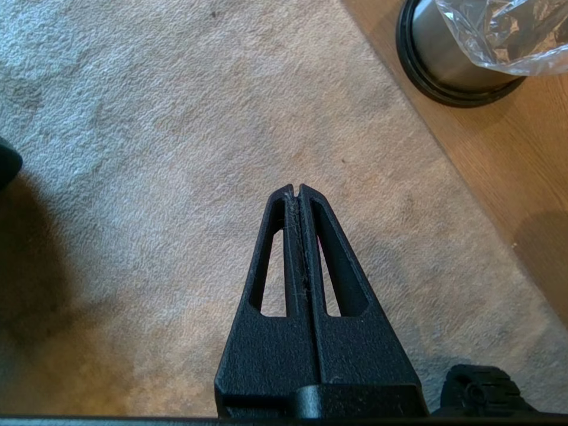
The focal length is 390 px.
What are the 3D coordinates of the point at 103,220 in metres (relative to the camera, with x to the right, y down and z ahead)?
(-0.298, 0.013, 0.617)

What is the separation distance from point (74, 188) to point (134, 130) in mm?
136

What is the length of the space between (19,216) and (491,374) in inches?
30.75

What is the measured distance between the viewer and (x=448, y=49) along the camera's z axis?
571mm

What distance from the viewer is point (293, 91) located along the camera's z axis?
64.0cm

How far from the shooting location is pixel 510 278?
0.661m

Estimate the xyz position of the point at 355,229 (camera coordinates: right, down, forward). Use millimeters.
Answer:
(116, 28, 644)

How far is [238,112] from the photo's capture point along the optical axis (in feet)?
2.079

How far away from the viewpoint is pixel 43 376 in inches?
24.12

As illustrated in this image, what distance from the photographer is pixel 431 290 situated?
25.68 inches

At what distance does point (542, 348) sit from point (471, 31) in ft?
1.796

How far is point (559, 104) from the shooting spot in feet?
2.201

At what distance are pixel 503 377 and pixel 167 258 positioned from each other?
1.788 ft

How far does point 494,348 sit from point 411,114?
416 mm

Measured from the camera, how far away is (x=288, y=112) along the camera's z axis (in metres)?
0.639

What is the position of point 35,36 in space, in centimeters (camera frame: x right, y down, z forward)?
(-40.9, -29.1, 61.3)

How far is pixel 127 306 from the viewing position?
61.9cm

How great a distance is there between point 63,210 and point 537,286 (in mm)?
801
